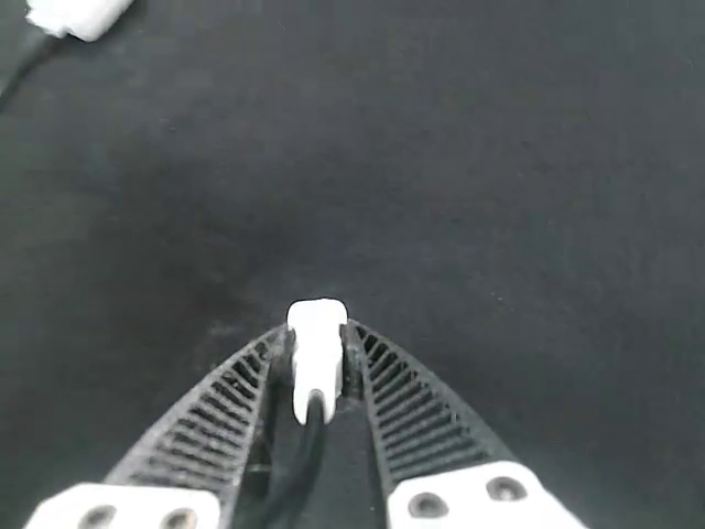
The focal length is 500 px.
| closest to lens, pixel (x=175, y=366) or pixel (x=355, y=192) | Pixel (x=175, y=366) |
| more distant of pixel (x=277, y=21) / pixel (x=629, y=411) | Pixel (x=277, y=21) |
| measured depth of pixel (x=100, y=20) | 23.5 cm |
| pixel (x=603, y=363) range from camera | 21.7 cm |
| real distance pixel (x=603, y=363) to pixel (x=355, y=192) | 13.1 cm |
| pixel (x=246, y=293) depth | 20.8 cm |
| est. distance pixel (x=277, y=21) to pixel (x=629, y=411) | 24.1 cm |
